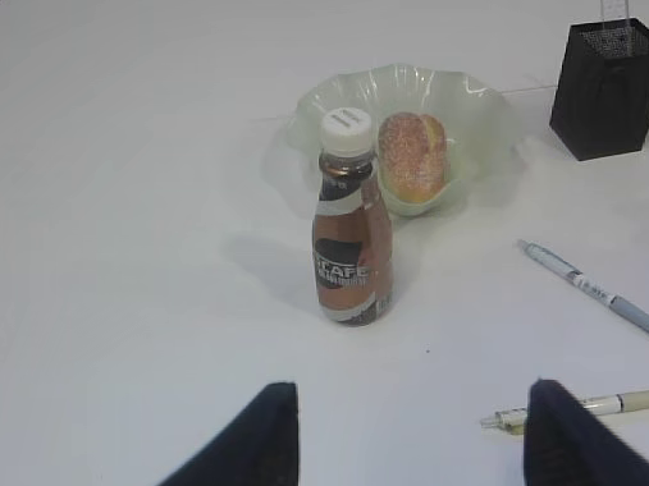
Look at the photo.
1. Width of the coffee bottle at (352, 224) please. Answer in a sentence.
The width across the coffee bottle at (352, 224) works out to 48 mm.
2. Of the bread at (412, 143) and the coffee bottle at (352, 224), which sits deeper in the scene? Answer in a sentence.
When the bread at (412, 143) and the coffee bottle at (352, 224) are compared by camera distance, the farther is the bread.
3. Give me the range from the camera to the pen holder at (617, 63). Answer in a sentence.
Seen from the camera, the pen holder at (617, 63) lies at a depth of 564 mm.
